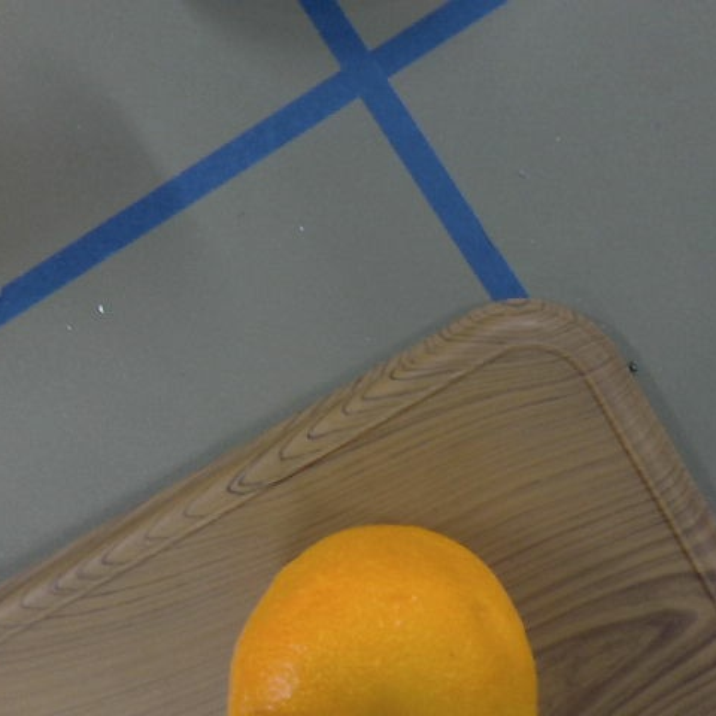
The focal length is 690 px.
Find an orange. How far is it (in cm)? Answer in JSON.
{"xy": [384, 628], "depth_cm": 14.8}
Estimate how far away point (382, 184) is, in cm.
21.2
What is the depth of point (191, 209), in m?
0.213
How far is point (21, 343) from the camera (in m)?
0.213
